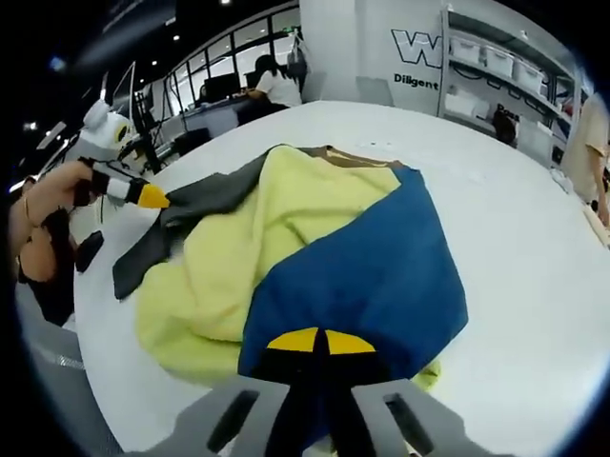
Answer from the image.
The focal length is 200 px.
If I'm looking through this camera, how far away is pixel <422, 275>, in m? 0.127 m, roughly.
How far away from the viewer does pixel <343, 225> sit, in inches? 7.5 in, roughly.
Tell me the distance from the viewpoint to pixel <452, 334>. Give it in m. Its depth is about 0.090 m.
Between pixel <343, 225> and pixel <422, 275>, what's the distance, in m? roughly 0.090 m
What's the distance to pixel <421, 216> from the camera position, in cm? Estimated at 18.1 cm.
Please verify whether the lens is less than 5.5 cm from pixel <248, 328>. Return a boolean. false
